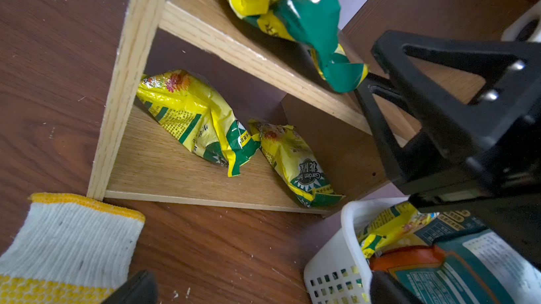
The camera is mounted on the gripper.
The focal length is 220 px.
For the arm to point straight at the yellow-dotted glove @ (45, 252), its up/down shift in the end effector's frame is 0.037 m down.
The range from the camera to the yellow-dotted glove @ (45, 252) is 0.146 m.
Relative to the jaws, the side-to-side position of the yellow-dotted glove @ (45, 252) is 0.142 m left.
